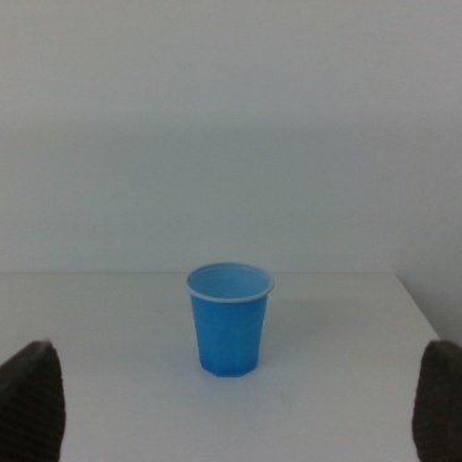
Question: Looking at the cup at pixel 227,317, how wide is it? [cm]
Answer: 5.5 cm

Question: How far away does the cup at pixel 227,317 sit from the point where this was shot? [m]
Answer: 0.450 m

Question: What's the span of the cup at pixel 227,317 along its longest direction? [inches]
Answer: 3.7 in

